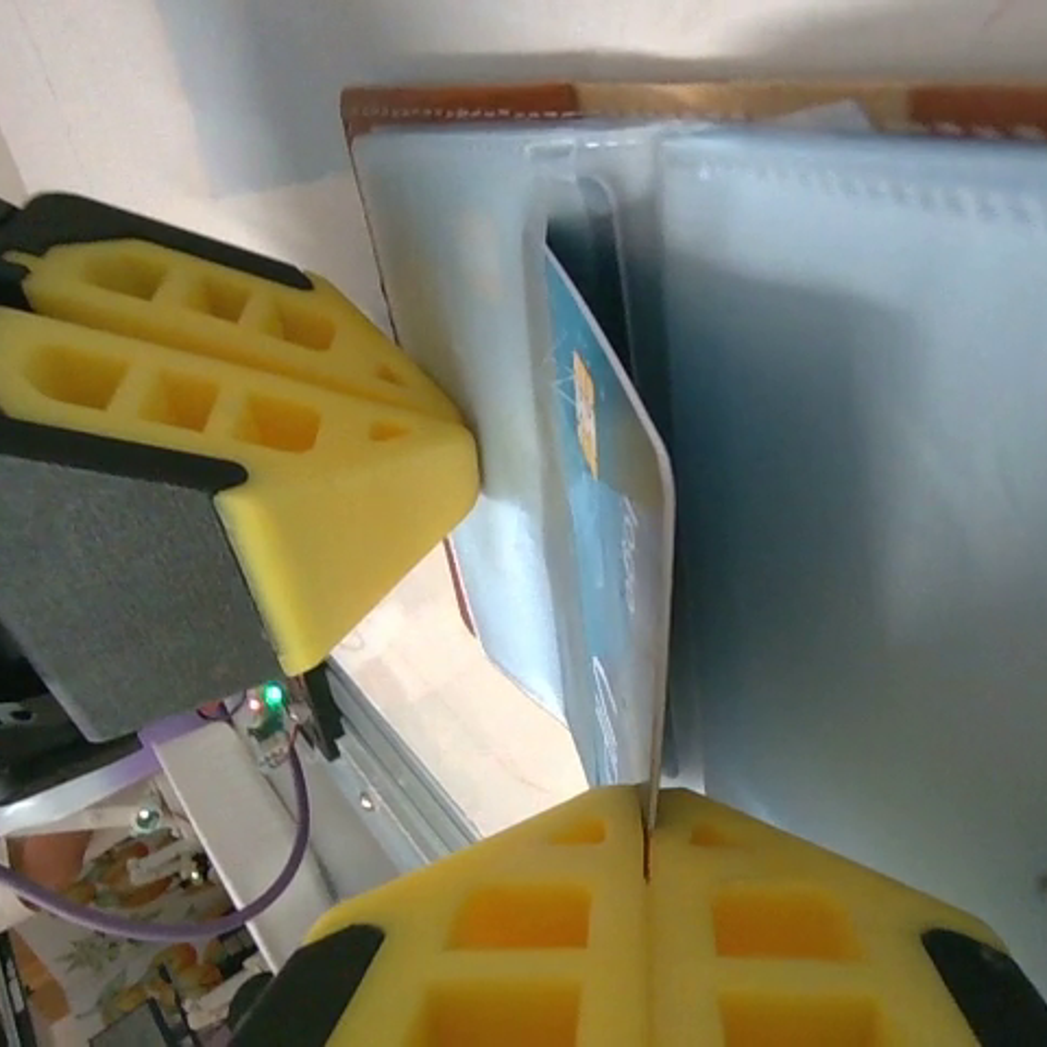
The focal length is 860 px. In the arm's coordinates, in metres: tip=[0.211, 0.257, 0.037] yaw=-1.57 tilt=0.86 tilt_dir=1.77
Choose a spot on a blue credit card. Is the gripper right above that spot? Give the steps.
Blue credit card: at (616, 474)
Going straight down, the gripper lands at: (777, 734)
Error right in the picture ≈ -0.014 m
Error up in the picture ≈ 0.037 m
Picture right, in the arm's axes = (cos(yaw), sin(yaw)) = (cos(-1.57), sin(-1.57)) = (0.001, -1.000)
Picture up, in the arm's axes = (-sin(yaw), cos(yaw)) = (1.000, 0.001)
Move = error right × picture right + error up × picture up = -0.014 × (0.001, -1.000) + 0.037 × (1.000, 0.001) = (0.037, 0.014) m
Goal = tip + move = (0.211, 0.257) + (0.037, 0.014) = (0.248, 0.271) m
Length of the move = √(0.037² + 0.014²) = 0.040 m
Lined up (within 0.02 m)? 0.040 ≥ 0.02, so no
